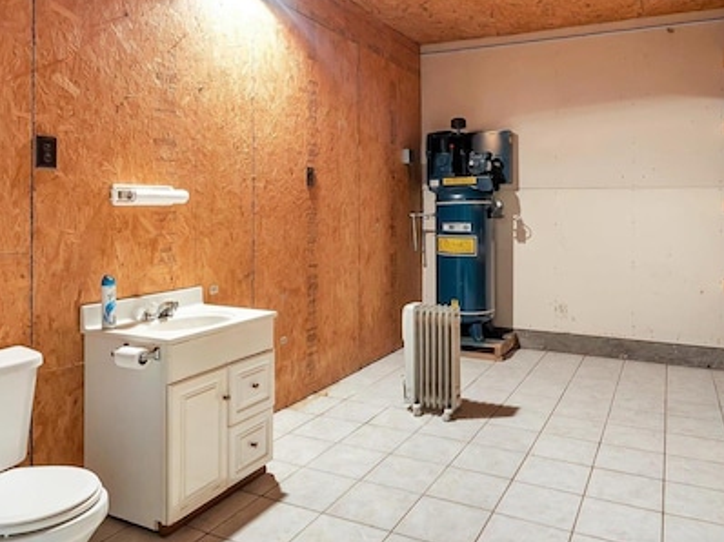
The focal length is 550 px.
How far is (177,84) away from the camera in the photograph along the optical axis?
2.67 metres

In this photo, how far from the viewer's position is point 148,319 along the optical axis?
259 centimetres

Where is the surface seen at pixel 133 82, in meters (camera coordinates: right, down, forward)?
(-1.03, -0.86, 2.46)

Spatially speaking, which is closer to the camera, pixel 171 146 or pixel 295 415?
pixel 171 146

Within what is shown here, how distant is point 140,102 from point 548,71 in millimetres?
3493

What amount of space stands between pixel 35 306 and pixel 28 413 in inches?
15.5

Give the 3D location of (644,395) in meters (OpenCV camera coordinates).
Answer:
(1.90, 0.82, 3.70)

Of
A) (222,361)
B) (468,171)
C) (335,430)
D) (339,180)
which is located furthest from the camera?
(468,171)

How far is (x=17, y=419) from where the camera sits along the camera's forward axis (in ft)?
6.68

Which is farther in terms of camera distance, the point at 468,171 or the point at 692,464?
the point at 468,171

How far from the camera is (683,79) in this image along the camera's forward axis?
411cm

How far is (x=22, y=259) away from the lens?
214 cm

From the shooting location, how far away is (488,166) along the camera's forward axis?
460cm

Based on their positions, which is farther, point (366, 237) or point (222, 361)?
point (366, 237)

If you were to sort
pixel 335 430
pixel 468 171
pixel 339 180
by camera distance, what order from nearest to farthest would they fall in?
pixel 335 430, pixel 339 180, pixel 468 171

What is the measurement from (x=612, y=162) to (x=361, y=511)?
3477 mm

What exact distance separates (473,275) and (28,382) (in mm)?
3307

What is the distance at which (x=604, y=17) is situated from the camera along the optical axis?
13.6 feet

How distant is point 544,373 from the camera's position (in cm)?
421

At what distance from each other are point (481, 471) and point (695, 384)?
215 cm

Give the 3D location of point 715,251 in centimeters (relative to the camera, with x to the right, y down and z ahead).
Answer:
(278, -16, 418)

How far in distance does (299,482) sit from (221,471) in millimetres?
388

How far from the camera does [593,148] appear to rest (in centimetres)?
449
